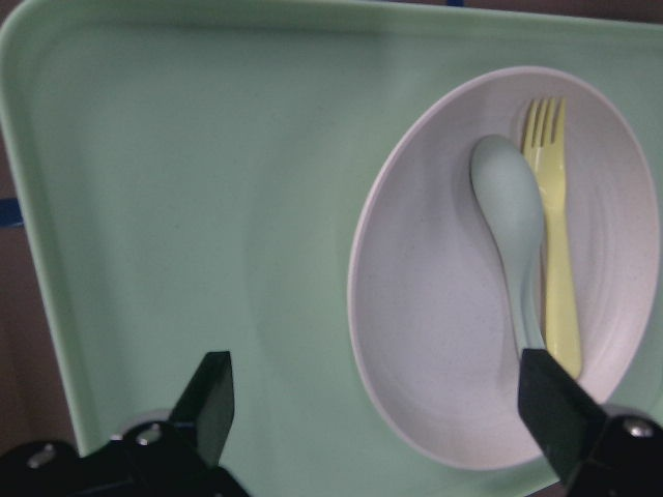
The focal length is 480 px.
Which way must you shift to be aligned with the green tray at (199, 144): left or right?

left

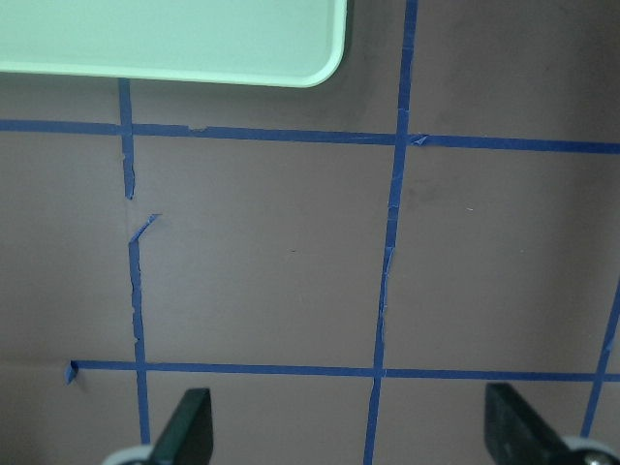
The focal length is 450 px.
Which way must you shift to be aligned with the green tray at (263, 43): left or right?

left

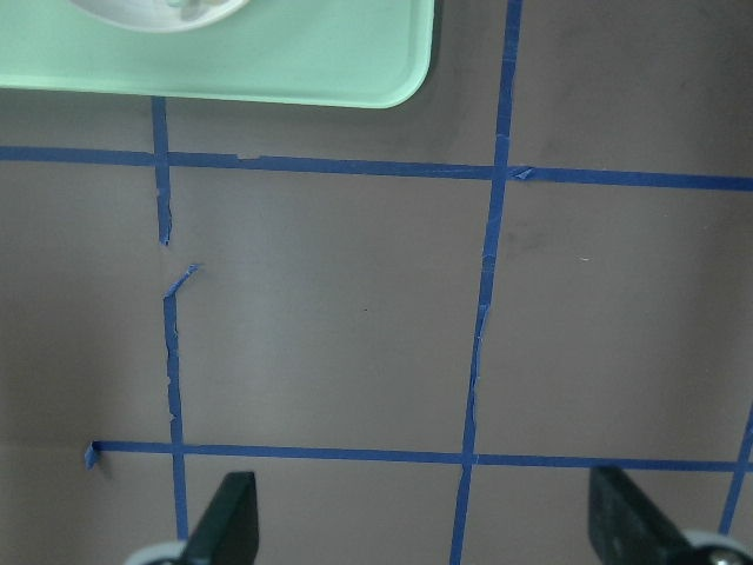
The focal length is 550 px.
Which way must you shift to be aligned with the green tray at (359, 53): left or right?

left

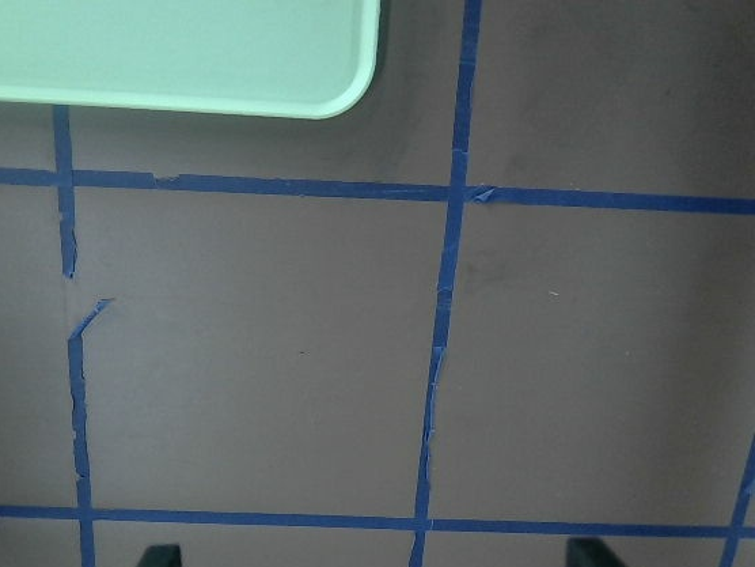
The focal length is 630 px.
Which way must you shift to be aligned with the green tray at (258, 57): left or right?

left

